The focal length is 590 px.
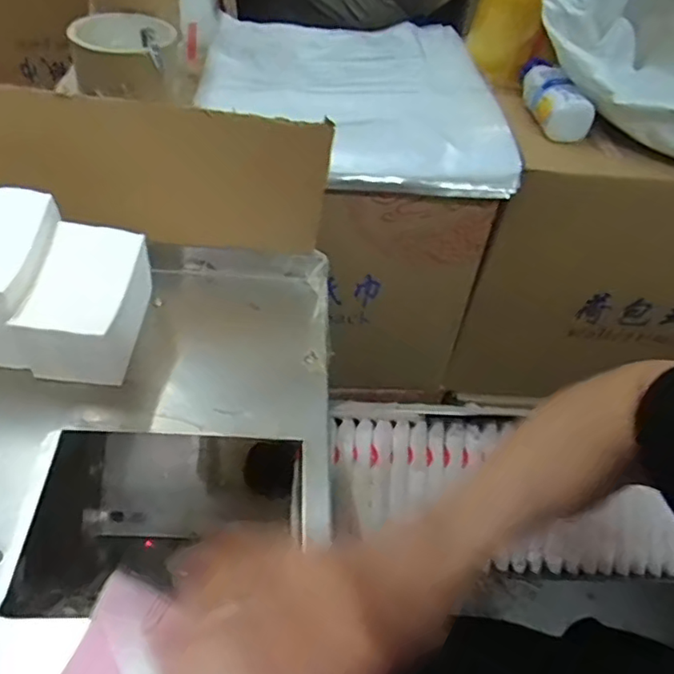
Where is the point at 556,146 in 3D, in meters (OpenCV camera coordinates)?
(0.232, -0.201, 0.621)

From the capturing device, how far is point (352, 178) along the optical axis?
1.918 feet

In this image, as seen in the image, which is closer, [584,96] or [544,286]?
[584,96]

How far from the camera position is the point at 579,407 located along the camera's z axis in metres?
0.401

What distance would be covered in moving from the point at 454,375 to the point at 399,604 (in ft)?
1.903

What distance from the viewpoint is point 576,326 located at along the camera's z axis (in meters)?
0.771

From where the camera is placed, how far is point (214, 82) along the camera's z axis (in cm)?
65.0

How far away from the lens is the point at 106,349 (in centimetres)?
39.3

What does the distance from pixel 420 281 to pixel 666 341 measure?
33.2 cm

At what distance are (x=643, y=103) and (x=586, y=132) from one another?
60 mm

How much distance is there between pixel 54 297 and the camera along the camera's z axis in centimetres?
39.9

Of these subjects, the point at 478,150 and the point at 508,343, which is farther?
the point at 508,343

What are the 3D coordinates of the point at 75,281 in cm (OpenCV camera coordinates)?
(-18.7, -4.0, 41.0)

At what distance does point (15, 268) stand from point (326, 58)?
51.6 cm

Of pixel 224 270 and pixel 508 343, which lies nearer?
pixel 224 270

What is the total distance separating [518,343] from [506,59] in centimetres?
36.7

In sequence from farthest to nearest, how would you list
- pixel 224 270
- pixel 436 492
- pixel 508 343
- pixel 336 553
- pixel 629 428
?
pixel 508 343, pixel 224 270, pixel 436 492, pixel 629 428, pixel 336 553

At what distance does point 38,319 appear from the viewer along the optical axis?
385mm

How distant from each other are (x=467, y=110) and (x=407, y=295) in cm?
22.8

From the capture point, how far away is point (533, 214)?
2.123 ft

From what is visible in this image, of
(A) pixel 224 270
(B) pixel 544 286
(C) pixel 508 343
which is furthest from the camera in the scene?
(C) pixel 508 343

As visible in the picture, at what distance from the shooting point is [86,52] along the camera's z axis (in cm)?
51.1

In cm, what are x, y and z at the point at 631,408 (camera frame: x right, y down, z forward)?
(18.7, 4.5, 38.6)
